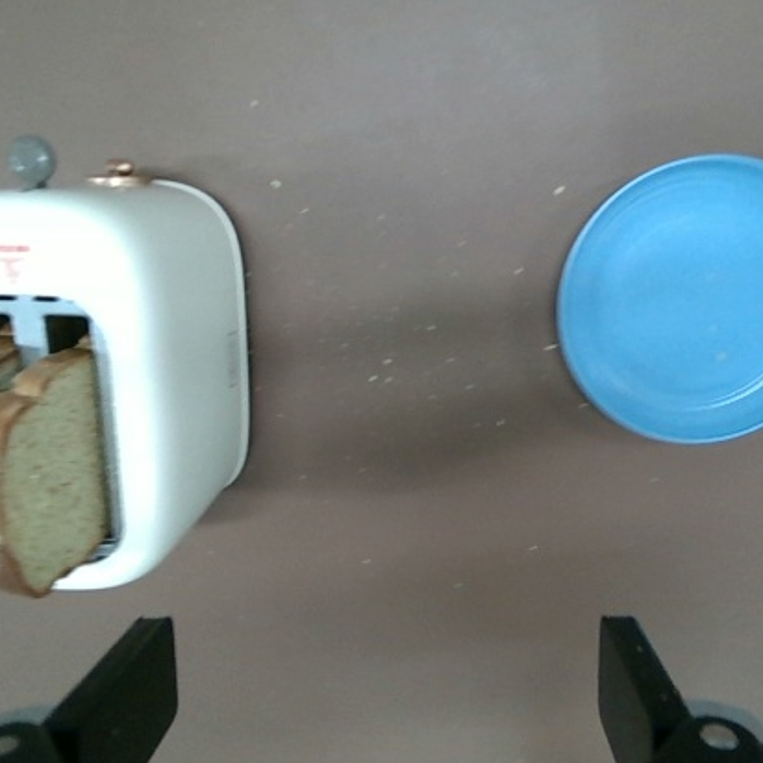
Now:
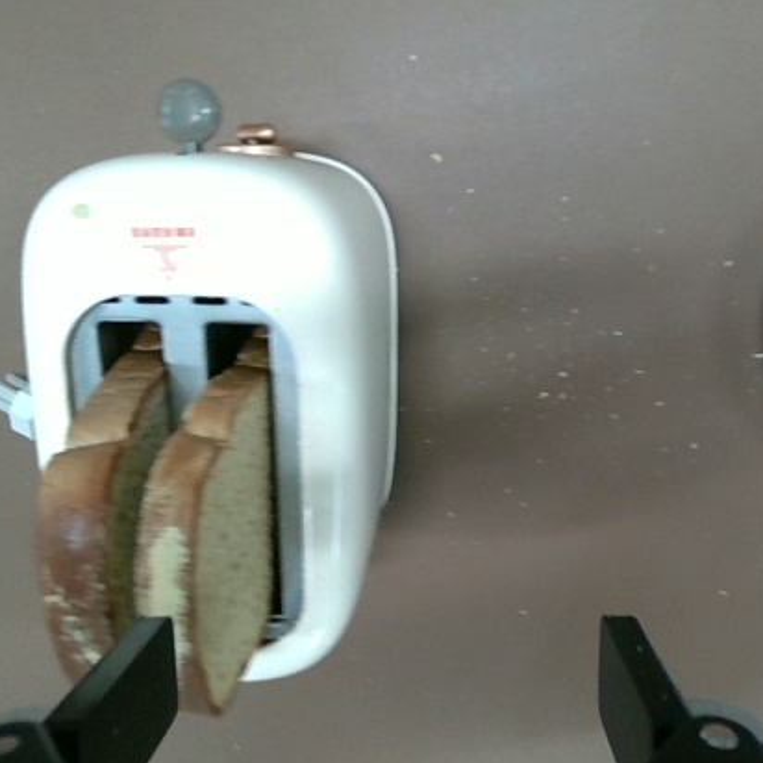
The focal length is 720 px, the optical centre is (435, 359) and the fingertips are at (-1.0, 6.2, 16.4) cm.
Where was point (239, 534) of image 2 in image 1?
[58, 468]
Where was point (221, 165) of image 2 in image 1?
[51, 200]
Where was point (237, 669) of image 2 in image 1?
[60, 569]
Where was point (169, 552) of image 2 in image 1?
out of view
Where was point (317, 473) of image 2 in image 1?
[131, 428]
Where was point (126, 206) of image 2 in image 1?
out of view
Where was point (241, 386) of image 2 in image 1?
[65, 361]
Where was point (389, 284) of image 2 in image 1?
[235, 286]
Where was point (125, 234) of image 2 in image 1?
out of view
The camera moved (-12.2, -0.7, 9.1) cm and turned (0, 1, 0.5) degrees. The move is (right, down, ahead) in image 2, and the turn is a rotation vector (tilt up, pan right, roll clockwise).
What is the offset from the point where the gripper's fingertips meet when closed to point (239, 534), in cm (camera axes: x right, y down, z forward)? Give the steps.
In image 1: (58, 468)
Lens distortion: small
Corrected for the turn = (58, 468) rotated by (0, -1, -0.5) degrees = (43, 472)
Shift in x = 43 − 239 = -196 px
Pixels from centre = 43 − 435 = -392 px
Depth = (focal length × move right − pixels from centre × move ahead) / shift = (720 × (-12.2) − (-392) × 9.1) / (-196) = (-8784 − (-3567.2)) / (-196) = -5216.8 / (-196) = 26.6 cm
Right of the camera = (x − centre x) × depth / focal length = (239 − 435) × 26.6 / 720 = -7.2 cm
Down from the camera = (y − centre y) × depth / focal length = (534 − 359) × 26.6 / 720 = 6.5 cm
From the fingertips = (right, down, depth) − fingertips = (-7.2, 6.5, 26.6) − (-1.0, 6.2, 16.4) = (-6.2, 0.3, 10.2) cm
Between the fingers? no
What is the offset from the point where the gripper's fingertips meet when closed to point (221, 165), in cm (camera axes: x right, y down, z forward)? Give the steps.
In image 1: (51, 200)
Lens distortion: small
Corrected for the turn = (51, 200) rotated by (0, -1, -0.5) degrees = (33, 202)
Shift in x = 33 − 221 = -188 px
Pixels from centre = 33 − 435 = -402 px
Depth = (focal length × move right − pixels from centre × move ahead) / shift = (720 × (-12.2) − (-402) × 9.1) / (-188) = (-8784 − (-3658.2)) / (-188) = -5125.8 / (-188) = 27.3 cm
Right of the camera = (x − centre x) × depth / focal length = (221 − 435) × 27.3 / 720 = -8.1 cm
Down from the camera = (y − centre y) × depth / focal length = (165 − 359) × 27.3 / 720 = -7.4 cm
From the fingertips = (right, down, depth) − fingertips = (-8.1, -7.4, 27.3) − (-1.0, 6.2, 16.4) = (-7.1, -13.6, 10.9) cm
Between the fingers? no
